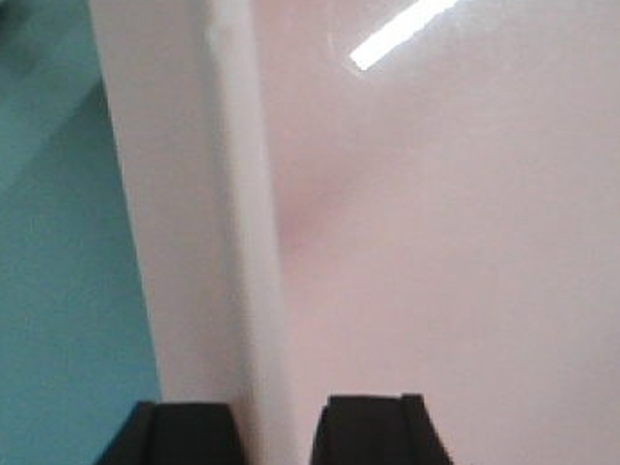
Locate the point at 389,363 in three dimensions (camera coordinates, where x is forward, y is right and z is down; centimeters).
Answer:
(21.6, 1.9, 3.2)

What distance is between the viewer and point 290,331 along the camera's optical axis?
0.697ft

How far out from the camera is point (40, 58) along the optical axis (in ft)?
4.183

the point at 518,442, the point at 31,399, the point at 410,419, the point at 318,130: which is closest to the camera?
the point at 410,419

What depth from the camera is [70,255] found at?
1221 millimetres

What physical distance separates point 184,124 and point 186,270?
29 millimetres

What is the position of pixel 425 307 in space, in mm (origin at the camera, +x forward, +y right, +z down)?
(219, 28, 19)

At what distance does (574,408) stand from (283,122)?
112mm

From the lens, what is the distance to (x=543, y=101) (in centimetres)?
22.7

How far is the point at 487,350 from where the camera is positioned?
0.749 feet

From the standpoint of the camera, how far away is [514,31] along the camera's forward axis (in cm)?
22.2

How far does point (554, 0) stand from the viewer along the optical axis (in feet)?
0.743

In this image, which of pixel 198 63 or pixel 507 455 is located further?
pixel 507 455

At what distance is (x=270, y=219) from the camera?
0.353 ft

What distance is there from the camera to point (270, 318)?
105mm

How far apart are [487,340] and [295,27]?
0.304 ft

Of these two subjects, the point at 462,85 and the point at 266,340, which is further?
the point at 462,85

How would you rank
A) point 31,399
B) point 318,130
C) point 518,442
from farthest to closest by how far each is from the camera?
point 31,399 → point 518,442 → point 318,130

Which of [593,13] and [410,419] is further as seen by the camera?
[593,13]

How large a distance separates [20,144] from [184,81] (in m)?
1.175

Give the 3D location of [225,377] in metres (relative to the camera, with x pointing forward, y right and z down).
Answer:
(0.118, -0.011, 0.020)

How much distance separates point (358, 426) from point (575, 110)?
15.5 cm

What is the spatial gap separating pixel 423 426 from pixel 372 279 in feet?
0.363
